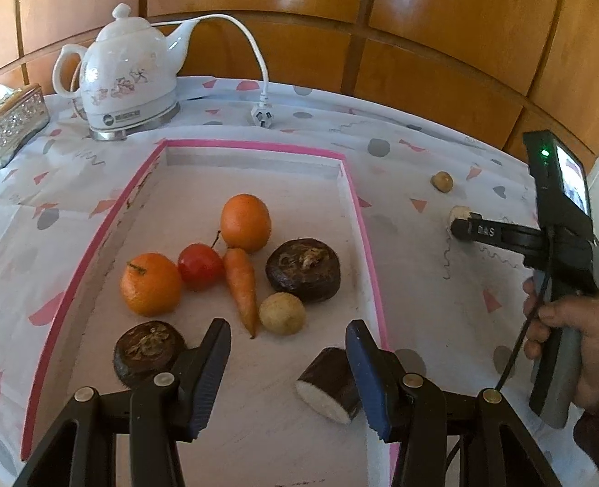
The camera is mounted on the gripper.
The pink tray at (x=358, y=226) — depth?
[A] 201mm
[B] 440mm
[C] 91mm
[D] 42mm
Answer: A
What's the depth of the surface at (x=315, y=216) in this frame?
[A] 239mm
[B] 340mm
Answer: A
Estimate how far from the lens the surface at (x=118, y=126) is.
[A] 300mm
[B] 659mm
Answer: A
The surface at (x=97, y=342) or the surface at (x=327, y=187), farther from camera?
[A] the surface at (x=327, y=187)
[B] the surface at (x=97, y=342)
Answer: A
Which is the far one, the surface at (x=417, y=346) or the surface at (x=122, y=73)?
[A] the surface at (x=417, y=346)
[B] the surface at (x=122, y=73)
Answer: B
